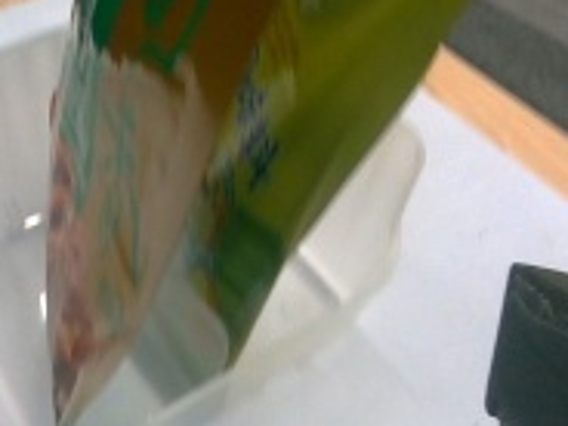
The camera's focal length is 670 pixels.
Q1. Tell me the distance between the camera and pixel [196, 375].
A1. By my estimate, pixel [196, 375] is 25.6 centimeters from the camera.

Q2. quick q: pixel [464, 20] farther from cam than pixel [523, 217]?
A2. Yes

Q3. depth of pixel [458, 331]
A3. Pixel [458, 331] lies at roughly 30.9 centimeters from the camera.

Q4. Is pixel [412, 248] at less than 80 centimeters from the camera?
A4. Yes

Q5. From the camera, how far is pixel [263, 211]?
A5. The z-distance from the camera to pixel [263, 211] is 18.8 centimeters.

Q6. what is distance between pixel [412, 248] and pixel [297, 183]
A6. The actual distance between pixel [412, 248] and pixel [297, 183] is close to 17.0 centimeters.

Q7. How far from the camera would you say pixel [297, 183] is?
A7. The depth of pixel [297, 183] is 17.5 centimeters.

